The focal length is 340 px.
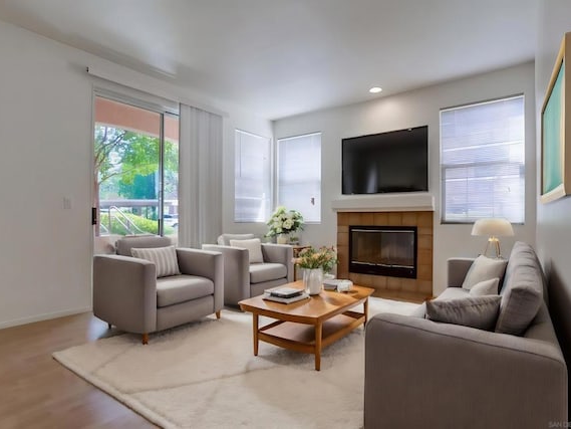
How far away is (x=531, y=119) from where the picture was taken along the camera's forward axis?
3883mm

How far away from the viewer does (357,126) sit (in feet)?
17.1

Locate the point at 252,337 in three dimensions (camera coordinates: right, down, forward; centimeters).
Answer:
(-28, 102, 286)

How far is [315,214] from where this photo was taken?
570cm

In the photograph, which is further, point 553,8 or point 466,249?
point 466,249

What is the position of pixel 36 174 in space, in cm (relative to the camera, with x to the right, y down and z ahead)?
(-239, -38, 323)

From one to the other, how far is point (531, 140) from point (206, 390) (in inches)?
164

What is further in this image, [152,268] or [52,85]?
[52,85]

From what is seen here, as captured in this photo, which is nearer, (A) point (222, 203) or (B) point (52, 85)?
(B) point (52, 85)

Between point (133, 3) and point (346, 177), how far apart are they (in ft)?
11.6

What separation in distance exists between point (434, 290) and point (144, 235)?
3633 mm

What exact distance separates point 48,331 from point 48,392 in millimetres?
1243

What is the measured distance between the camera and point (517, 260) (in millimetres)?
2108

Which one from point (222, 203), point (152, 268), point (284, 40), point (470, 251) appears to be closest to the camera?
point (152, 268)

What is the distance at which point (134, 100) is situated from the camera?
407 cm

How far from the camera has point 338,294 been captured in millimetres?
2897

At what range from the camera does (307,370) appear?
2.23 meters

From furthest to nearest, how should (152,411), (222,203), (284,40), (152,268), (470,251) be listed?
(222,203), (470,251), (284,40), (152,268), (152,411)

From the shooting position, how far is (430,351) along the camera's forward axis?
4.12ft

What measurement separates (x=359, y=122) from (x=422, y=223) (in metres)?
1.78

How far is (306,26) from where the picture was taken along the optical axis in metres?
3.05

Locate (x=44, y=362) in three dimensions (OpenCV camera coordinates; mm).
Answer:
(-1651, 1011, 2311)

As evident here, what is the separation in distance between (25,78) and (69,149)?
2.34 feet
